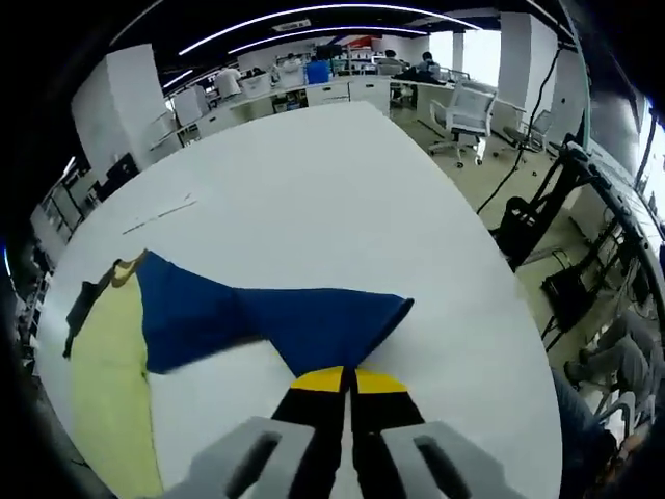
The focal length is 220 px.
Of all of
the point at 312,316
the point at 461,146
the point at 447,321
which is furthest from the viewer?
the point at 461,146

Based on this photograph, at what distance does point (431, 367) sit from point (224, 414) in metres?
0.175

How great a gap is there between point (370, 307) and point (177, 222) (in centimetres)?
33.8

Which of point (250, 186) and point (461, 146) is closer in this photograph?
point (250, 186)

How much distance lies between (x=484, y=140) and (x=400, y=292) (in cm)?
335.9

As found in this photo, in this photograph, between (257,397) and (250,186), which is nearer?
(257,397)

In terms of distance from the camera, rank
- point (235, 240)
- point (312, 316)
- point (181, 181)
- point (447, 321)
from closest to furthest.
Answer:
point (312, 316)
point (447, 321)
point (235, 240)
point (181, 181)

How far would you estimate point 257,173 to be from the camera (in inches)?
12.93

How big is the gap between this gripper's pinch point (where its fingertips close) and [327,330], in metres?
0.026

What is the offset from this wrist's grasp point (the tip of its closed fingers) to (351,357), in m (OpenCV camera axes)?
(-0.007, -0.004, -0.011)

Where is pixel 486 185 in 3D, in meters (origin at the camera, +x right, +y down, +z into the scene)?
(1.345, -0.752, 1.649)

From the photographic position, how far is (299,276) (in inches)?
7.97

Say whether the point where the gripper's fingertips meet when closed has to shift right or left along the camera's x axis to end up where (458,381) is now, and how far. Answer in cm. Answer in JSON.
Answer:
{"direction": "right", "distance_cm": 7.7}

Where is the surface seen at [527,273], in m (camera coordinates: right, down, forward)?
(1.220, 0.057, 1.083)

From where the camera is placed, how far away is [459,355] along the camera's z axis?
14.7cm

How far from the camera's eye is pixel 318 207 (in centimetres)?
25.2

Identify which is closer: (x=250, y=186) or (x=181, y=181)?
(x=250, y=186)

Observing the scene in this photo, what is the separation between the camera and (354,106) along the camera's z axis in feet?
2.059

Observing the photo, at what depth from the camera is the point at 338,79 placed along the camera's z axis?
1538 millimetres

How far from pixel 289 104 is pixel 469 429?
16.554ft

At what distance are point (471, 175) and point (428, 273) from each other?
6.999 ft

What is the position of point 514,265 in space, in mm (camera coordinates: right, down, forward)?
(437, 1, 437)

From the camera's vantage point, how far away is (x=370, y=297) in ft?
0.468

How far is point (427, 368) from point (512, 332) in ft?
0.296

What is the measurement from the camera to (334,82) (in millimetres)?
1480

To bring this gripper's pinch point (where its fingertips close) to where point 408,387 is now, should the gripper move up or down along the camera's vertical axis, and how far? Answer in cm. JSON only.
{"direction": "down", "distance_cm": 3.5}

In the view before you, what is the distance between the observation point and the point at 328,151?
345 millimetres
